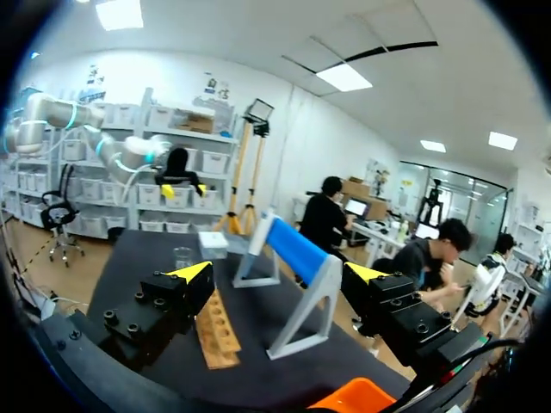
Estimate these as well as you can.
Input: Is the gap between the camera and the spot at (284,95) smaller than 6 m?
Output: yep
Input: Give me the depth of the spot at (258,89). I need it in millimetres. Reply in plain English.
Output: The spot at (258,89) is at a depth of 2361 mm.
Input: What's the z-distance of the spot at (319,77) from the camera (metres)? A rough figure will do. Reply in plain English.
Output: The distance between the lens and the spot at (319,77) is 2.24 m.
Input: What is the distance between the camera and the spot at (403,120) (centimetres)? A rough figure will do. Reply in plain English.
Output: The spot at (403,120) sits 269 cm from the camera.
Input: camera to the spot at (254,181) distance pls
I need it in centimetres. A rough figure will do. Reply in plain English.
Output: Measured from the camera, the spot at (254,181) is 225 cm away.
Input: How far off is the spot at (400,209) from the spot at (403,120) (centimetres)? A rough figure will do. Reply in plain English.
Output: Going straight from the spot at (403,120) to the spot at (400,209) covers 256 cm.
